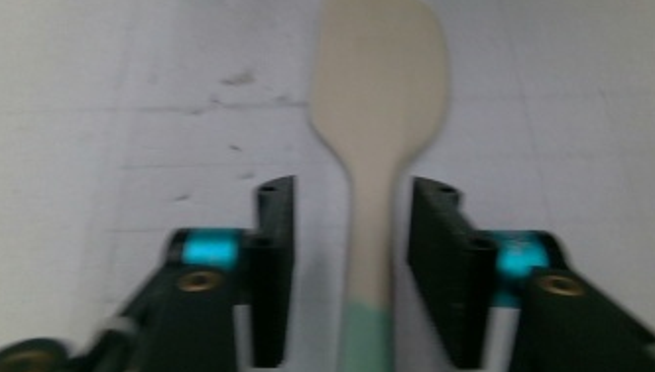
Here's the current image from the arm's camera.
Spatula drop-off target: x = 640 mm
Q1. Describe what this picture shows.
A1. A beige spatula with a greenish section on its handle lies on a pale, marked surface between two black gripper fingers.

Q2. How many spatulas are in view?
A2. Just one.

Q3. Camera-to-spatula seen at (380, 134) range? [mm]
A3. 124mm

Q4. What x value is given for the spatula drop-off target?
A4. 640 mm

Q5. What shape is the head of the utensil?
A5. It is a broad, flat paddle with rounded corners that narrows toward the handle.

